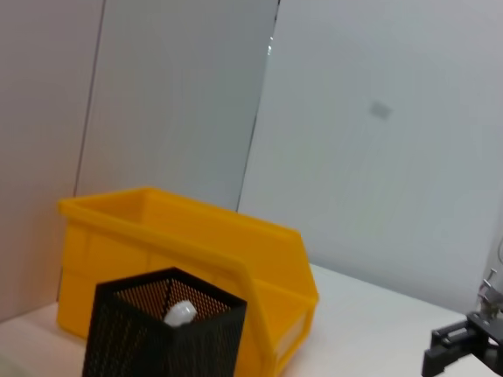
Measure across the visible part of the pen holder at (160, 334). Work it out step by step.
Physical span ≈ 9.7 cm
Edge pixels: (90, 322), (243, 322)
Apparent span = 243 - 90 = 153 px
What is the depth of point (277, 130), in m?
0.876
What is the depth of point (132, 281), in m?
0.362
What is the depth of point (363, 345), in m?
0.594
